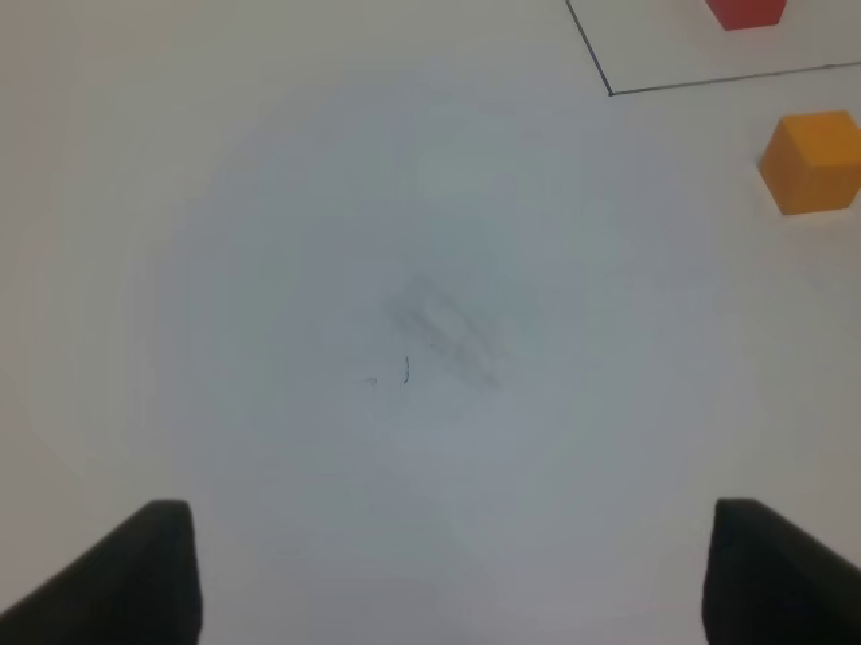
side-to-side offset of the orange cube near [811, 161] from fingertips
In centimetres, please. For the fingers to line up with the orange cube near [811, 161], the hand should shift 19.9 cm to the right.
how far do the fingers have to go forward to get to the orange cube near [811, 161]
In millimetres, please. Along the tool axis, the orange cube near [811, 161] sits beyond the tool tip by 338 mm.
